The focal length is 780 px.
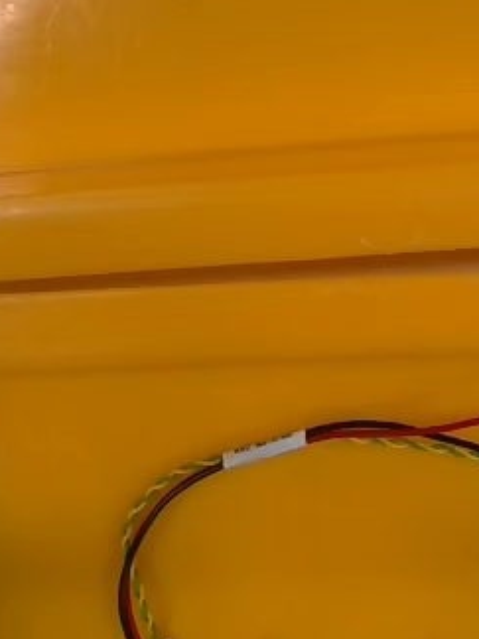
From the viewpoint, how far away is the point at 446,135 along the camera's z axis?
193 mm

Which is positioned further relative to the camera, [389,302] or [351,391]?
[351,391]

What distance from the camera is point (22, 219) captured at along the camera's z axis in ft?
0.475

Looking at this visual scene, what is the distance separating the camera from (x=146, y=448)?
0.718 ft

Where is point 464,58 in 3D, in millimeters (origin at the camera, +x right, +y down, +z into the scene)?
(55, -63, 190)

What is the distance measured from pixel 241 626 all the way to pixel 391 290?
13.3 centimetres

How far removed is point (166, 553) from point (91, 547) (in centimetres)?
2.2

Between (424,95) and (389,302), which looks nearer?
(389,302)

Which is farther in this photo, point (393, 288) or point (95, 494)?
point (95, 494)

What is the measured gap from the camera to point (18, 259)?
0.146m

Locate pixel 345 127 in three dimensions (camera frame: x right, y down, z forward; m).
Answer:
(0.027, -0.048, 0.196)

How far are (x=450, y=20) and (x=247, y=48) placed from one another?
0.049 meters

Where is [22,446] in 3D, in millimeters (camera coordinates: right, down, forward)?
(-62, 36, 223)

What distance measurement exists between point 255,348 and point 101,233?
3.5 cm

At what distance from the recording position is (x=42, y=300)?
14.6 cm

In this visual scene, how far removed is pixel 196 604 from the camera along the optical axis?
0.227 meters

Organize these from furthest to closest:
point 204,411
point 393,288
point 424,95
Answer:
point 204,411 > point 424,95 > point 393,288

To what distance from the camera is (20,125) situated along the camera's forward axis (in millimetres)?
205

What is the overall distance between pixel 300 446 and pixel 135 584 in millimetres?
66

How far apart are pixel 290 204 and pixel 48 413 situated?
113 millimetres

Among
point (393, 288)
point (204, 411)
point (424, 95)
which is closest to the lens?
point (393, 288)

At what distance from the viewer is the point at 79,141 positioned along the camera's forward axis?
20.4cm

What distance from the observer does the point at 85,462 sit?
22.2 centimetres
